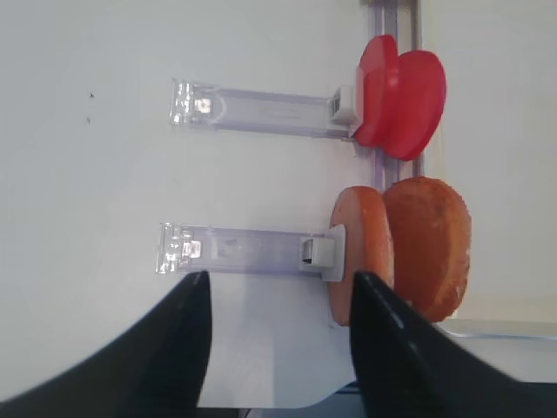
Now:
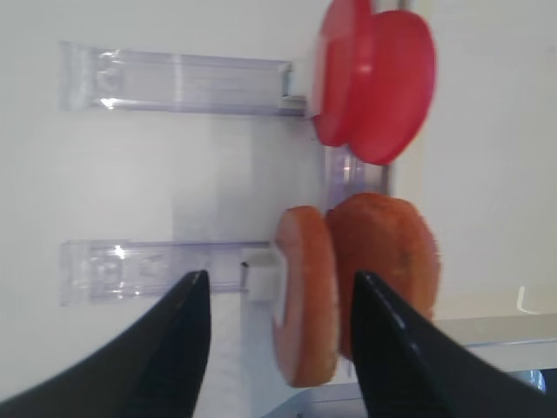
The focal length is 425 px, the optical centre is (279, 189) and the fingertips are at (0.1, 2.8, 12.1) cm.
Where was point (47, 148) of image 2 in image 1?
[157, 152]
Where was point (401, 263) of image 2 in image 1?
[438, 216]
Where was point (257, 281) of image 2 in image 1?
[318, 251]
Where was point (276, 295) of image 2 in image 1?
[335, 262]
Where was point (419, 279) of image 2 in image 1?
[454, 225]
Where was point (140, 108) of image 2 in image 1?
[226, 127]
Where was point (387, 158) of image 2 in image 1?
[415, 151]
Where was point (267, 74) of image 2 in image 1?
[318, 107]
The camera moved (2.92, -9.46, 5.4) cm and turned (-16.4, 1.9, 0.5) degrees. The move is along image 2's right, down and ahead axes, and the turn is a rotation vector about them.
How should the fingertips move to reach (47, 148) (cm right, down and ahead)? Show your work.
In image 1: (157, 152)
Lens distortion: small
Corrected for the turn = (157, 152) rotated by (16.4, -1.9, -0.5) degrees = (131, 23)
Disparity in y = 23 - 148 = -125 px
Pixels from centre = 23 - 189 = -166 px
Depth = (focal length * move down - pixels from centre * move ahead) / disparity = (425 * (-9.46) - (-166) * 5.4) / (-125) = (-4020.5 - (-896.4)) / (-125) = -3124.1 / (-125) = 25.0 cm
Right of the camera = (x - centre x) * depth / focal length = (47 - 279) * 25.0 / 425 = -13.6 cm
Down from the camera = (y - centre y) * depth / focal length = (148 - 189) * 25.0 / 425 = -2.4 cm
Offset = (right, down, depth) - fingertips = (-13.6, -2.4, 25.0) - (0.1, 2.8, 12.1) = (-13.7, -5.2, 12.9) cm
Is that point where the fingertips would close? no
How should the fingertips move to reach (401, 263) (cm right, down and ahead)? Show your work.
In image 1: (438, 216)
Lens distortion: small
Corrected for the turn = (438, 216) rotated by (16.4, -1.9, -0.5) degrees = (425, 92)
Disparity in y = 92 - 263 = -171 px
Pixels from centre = 92 - 189 = -97 px
Depth = (focal length * move down - pixels from centre * move ahead) / disparity = (425 * (-9.46) - (-97) * 5.4) / (-171) = (-4020.5 - (-523.8)) / (-171) = -3496.7 / (-171) = 20.4 cm
Right of the camera = (x - centre x) * depth / focal length = (401 - 279) * 20.4 / 425 = 5.9 cm
Down from the camera = (y - centre y) * depth / focal length = (263 - 189) * 20.4 / 425 = 3.6 cm
Offset = (right, down, depth) - fingertips = (5.9, 3.6, 20.4) - (0.1, 2.8, 12.1) = (5.8, 0.8, 8.3) cm
Is that point where the fingertips would close? no
